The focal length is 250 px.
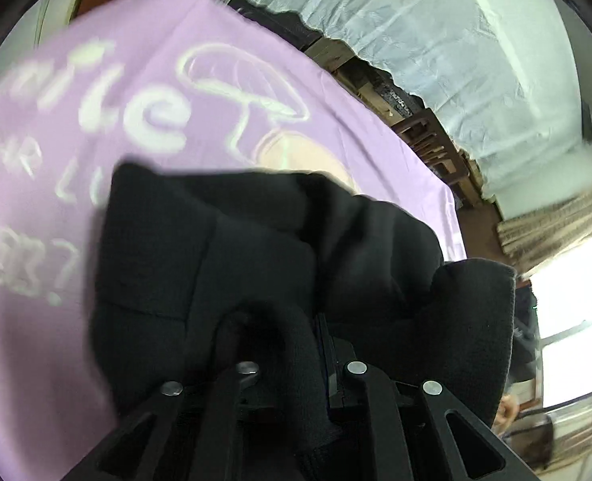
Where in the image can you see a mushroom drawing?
(244, 82)

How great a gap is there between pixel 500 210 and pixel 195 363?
1.866 metres

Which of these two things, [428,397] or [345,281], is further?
[345,281]

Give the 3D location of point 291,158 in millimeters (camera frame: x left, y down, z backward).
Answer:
(4, -70, -200)

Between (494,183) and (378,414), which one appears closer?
(378,414)

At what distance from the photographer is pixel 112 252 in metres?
0.077

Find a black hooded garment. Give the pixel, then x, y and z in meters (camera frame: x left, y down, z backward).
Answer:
(228, 258), at (0.031, 0.008, -0.110)

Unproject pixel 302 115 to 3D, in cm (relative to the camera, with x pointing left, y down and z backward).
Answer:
(-0.7, -13.7, -24.5)

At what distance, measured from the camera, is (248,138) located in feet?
0.578

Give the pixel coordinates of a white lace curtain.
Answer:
[459, 66]

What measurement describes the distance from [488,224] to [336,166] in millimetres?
1618

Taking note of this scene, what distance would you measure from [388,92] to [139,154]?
1104mm

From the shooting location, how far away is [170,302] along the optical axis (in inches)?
3.41

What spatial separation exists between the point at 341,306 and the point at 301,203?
6.9 cm

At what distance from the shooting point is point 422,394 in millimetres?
60

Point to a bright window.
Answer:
(571, 318)

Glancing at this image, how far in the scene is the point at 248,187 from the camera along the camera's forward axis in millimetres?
142

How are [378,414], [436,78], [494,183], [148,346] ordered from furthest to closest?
[494,183], [436,78], [148,346], [378,414]

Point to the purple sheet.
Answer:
(100,86)

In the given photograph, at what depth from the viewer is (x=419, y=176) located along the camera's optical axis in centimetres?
47.6

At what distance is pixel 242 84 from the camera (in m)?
0.198

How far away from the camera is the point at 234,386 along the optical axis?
67 millimetres
